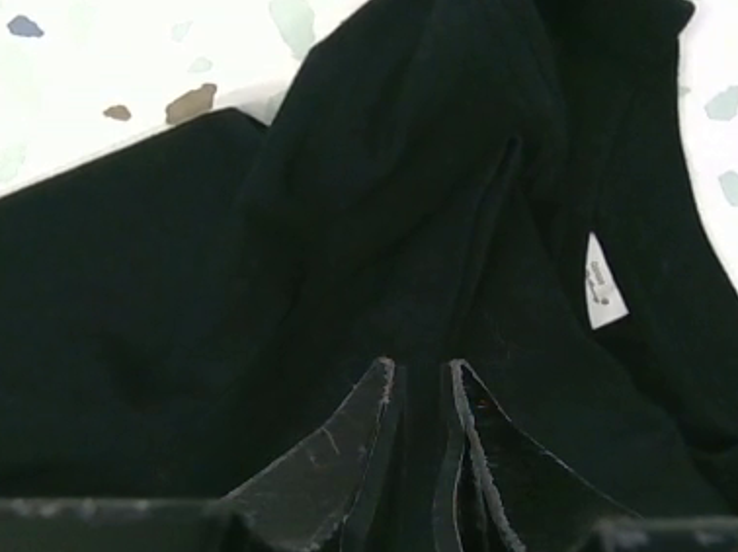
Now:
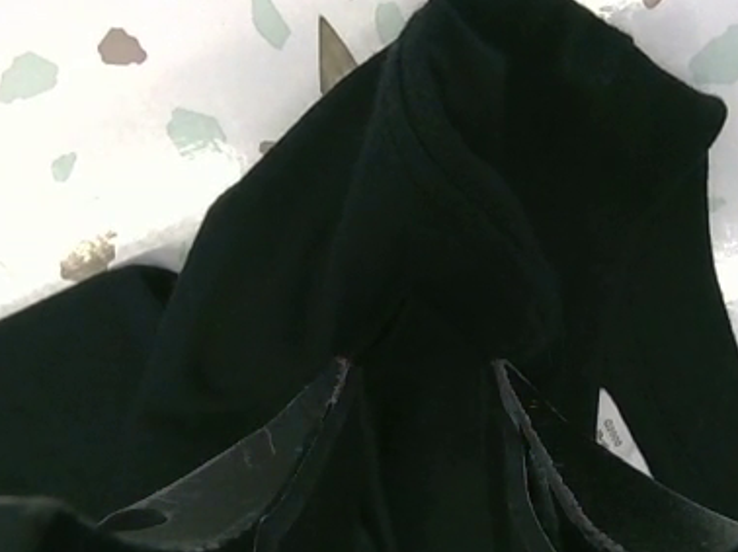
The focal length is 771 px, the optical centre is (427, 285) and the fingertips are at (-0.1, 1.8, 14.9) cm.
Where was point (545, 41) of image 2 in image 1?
out of view
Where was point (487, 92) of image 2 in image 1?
out of view
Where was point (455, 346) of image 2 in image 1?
[483, 179]
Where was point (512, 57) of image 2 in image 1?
out of view
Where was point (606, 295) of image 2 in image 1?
[599, 152]
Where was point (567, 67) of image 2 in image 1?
out of view
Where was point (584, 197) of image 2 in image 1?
[587, 72]
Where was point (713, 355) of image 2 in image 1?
[677, 211]
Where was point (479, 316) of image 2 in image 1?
[505, 151]
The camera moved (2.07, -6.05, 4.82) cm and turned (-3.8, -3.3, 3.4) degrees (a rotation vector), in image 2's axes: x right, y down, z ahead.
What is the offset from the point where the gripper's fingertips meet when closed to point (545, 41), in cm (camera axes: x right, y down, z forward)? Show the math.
Match in image 1: out of view, so can't triangulate
Depth by eye: about 15.2 cm
Right of the camera = (x - centre x) * depth / focal length = (545 - 427) * 15.2 / 771 = 2.3 cm
Down from the camera = (y - centre y) * depth / focal length = (41 - 285) * 15.2 / 771 = -4.8 cm
From the fingertips = (right, down, depth) - fingertips = (2.3, -4.8, 15.2) - (-0.1, 1.8, 14.9) = (2.4, -6.6, 0.3) cm
Would closing now pinch that exact spot? no
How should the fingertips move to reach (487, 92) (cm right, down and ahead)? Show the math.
Match in image 1: out of view, so can't triangulate
Depth by eye: about 14.5 cm
Right of the camera = (x - centre x) * depth / focal length = (487 - 427) * 14.5 / 771 = 1.1 cm
Down from the camera = (y - centre y) * depth / focal length = (92 - 285) * 14.5 / 771 = -3.6 cm
From the fingertips = (right, down, depth) - fingertips = (1.1, -3.6, 14.5) - (-0.1, 1.8, 14.9) = (1.2, -5.4, -0.4) cm
Would closing now pinch that exact spot? no
